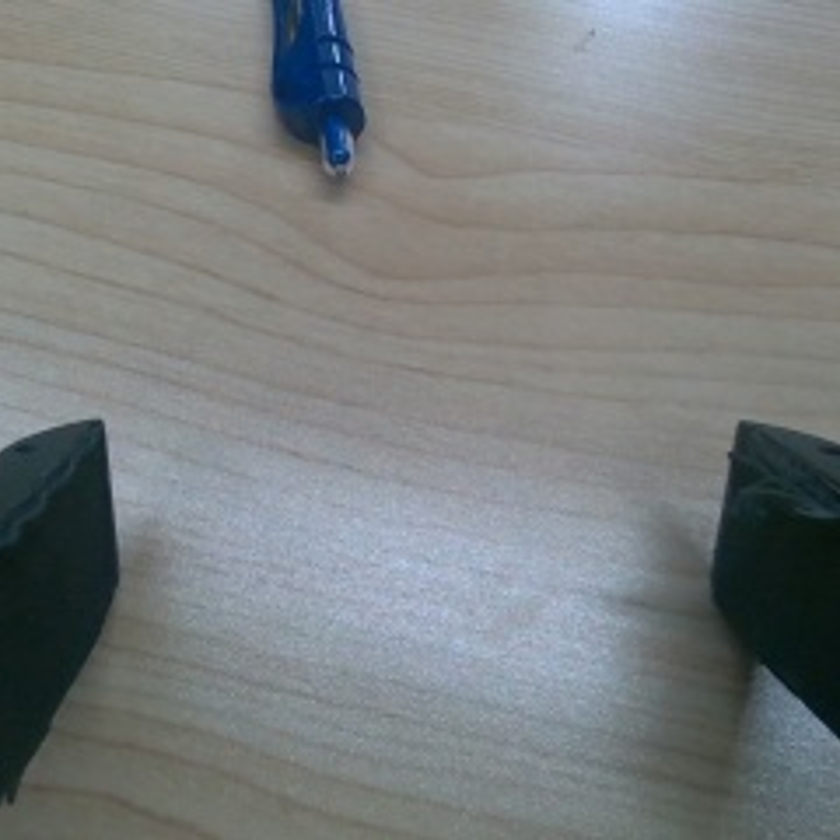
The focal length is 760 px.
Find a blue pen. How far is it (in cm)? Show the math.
Location: (316, 82)
Endpoints: (274, 96), (356, 79)
Size in pixels = √((356 - 274)² + (96 - 79)²) = 84 px
True size ≈ 1.6 cm
Distance = focal length · true size / size in pixels = 760 · 1.6 / 84 = 14.5 cm
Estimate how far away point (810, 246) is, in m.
0.130
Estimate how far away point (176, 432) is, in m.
0.113
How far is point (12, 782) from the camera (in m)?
0.067
